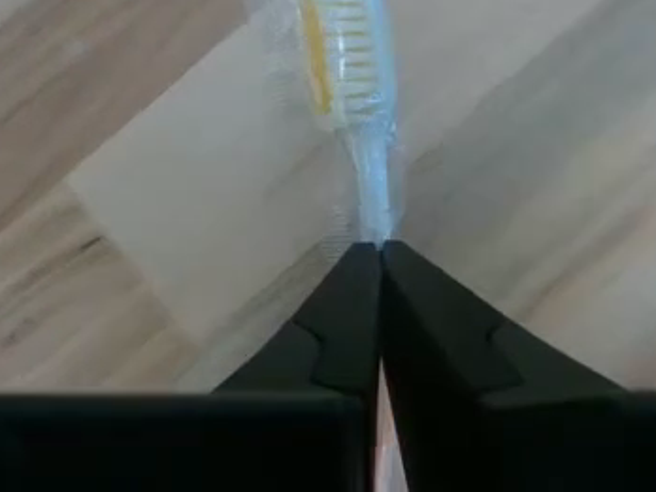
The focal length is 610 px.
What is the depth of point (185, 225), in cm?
12.5
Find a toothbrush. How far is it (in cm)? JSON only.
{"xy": [345, 19], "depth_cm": 12.3}
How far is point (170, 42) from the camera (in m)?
0.128
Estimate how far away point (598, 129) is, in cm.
12.3
